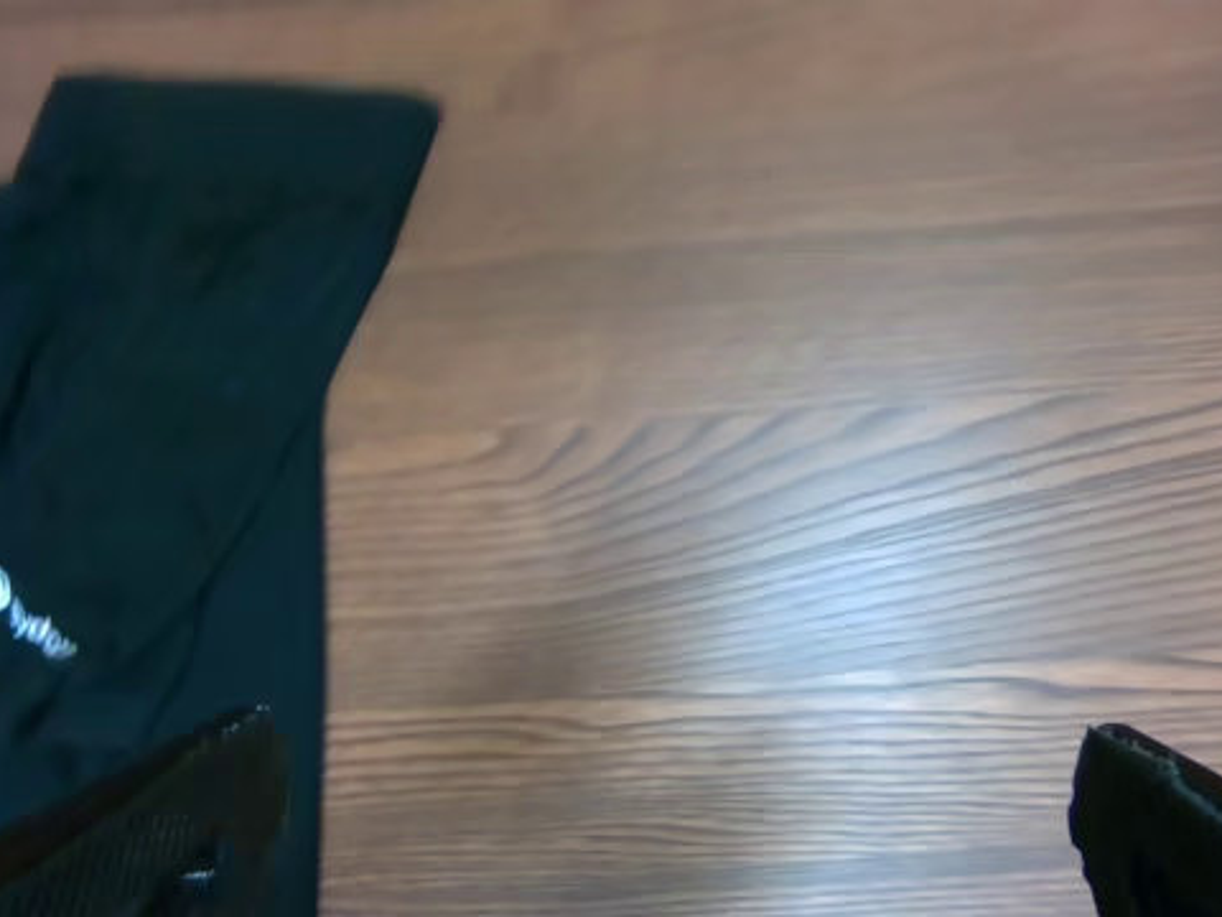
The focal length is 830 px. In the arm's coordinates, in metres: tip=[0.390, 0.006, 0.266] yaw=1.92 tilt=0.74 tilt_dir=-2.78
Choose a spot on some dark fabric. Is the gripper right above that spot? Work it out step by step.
Dark fabric: pixel (113, 317)
Where the gripper would land: (687, 715)
Offset right in the image ≈ -0.270 m
Offset up in the image ≈ 0.175 m
Image right, in the arm's axes = (cos(yaw), sin(yaw)) = (cos(1.92), sin(1.92)) = (-0.342, 0.940)
Image up, in the arm's axes = (-sin(yaw), cos(yaw)) = (-0.940, -0.342)
Move = offset right × image right + offset up × image up = -0.270 × (-0.342, 0.940) + 0.175 × (-0.940, -0.342) = (-0.072, -0.314) m
Goal = tip + move = (0.390, 0.006) + (-0.072, -0.314) = (0.318, -0.308) m
Length of the move = √((-0.072)² + (-0.314)²) = 0.322 m
Lined up (within 0.02 m)? 0.322 ≥ 0.02, so no
